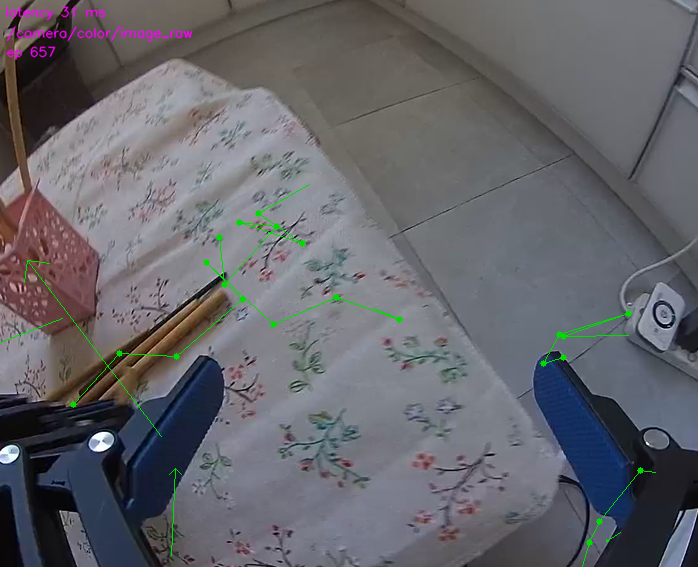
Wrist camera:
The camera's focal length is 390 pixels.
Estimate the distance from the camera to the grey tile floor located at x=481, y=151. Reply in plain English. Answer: 63.4 cm from the camera.
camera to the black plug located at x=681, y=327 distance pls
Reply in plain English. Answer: It's roughly 37.9 cm from the lens.
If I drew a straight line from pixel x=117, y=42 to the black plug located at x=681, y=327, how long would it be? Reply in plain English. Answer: Roughly 151.6 cm.
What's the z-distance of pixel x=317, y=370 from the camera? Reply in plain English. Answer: The camera is 22.8 cm from pixel x=317, y=370.
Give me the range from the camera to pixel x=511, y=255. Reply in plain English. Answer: Its depth is about 53.0 cm.
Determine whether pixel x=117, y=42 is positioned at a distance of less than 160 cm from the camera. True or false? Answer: True
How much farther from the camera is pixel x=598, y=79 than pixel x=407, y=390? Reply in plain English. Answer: About 20.3 cm.
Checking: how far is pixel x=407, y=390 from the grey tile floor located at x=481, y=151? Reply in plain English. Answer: Just about 55.4 cm.
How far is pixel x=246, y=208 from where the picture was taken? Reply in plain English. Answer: Roughly 29.8 cm.
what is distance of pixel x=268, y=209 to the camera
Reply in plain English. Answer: Close to 29.2 cm.
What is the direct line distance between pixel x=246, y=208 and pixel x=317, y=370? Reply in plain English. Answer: About 14.6 cm apart.
